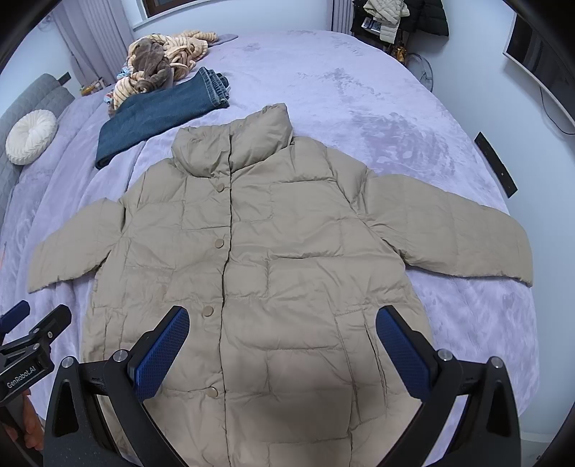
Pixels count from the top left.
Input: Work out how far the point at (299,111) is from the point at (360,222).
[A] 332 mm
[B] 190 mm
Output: [A] 332 mm
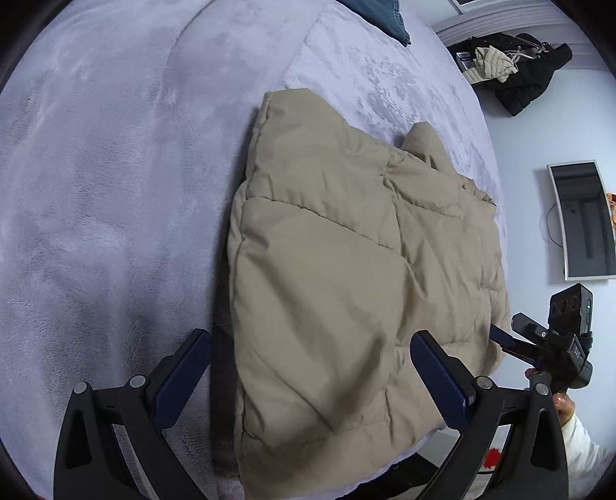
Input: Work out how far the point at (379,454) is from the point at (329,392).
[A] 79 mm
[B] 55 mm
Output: [A] 79 mm
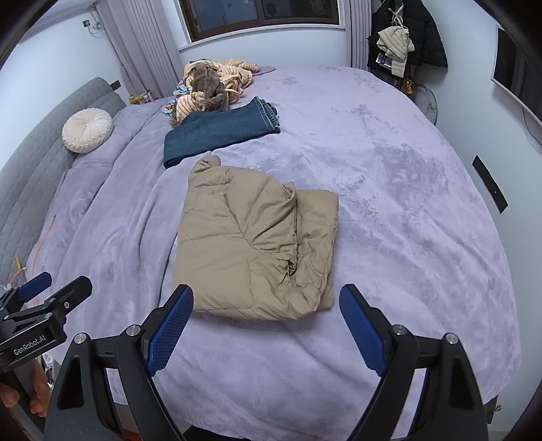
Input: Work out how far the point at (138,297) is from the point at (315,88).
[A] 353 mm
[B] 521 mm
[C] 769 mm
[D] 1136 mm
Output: [D] 1136 mm
